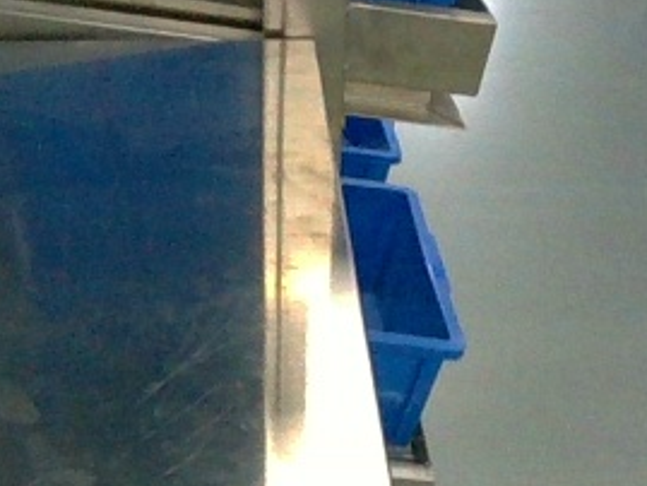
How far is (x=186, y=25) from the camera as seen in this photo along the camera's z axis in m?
0.758

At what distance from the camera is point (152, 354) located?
0.427 metres

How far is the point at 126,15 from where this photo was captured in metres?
0.752

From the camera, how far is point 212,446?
1.251ft

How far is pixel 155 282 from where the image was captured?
1.547 ft

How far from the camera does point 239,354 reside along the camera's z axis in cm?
43.0

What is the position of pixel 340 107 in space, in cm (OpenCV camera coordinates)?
(1.3, -11.1, 77.9)

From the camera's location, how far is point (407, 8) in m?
0.809

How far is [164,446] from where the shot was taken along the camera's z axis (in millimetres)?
380

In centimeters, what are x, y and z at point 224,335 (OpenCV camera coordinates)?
(-4.5, 4.2, 43.9)

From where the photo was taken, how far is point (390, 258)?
135.5cm

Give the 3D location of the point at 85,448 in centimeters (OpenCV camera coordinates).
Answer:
(-9.4, 8.1, 37.6)
